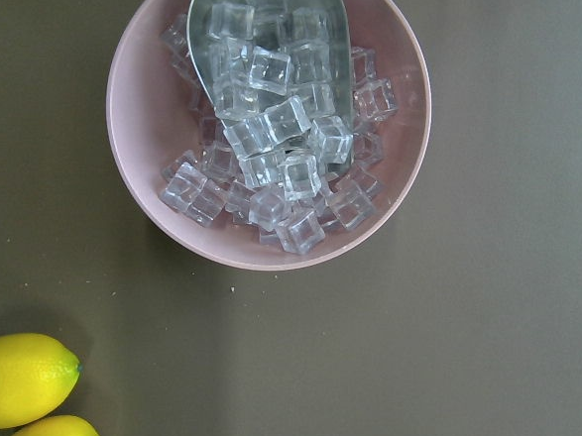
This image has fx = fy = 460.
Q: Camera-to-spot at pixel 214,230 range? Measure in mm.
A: 327 millimetres.
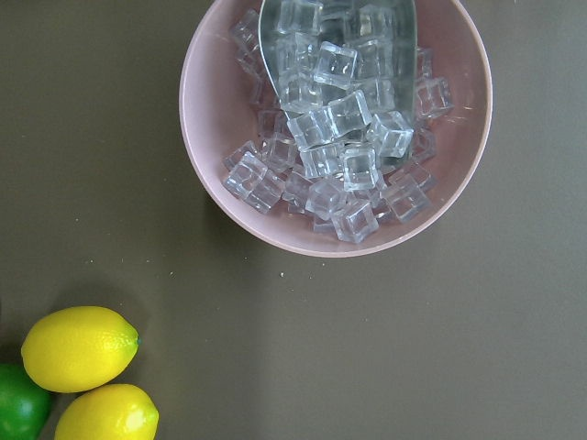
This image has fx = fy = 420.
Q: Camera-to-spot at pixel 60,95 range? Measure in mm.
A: 378 millimetres.
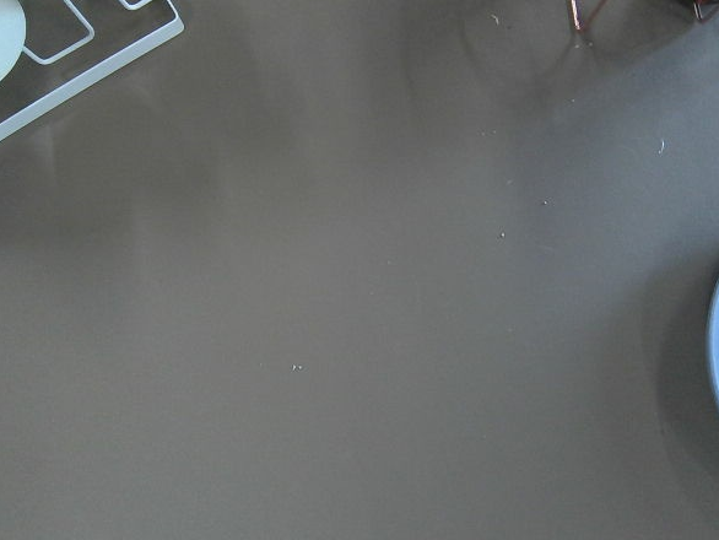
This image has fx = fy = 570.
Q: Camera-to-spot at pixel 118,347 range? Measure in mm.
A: 381 millimetres.
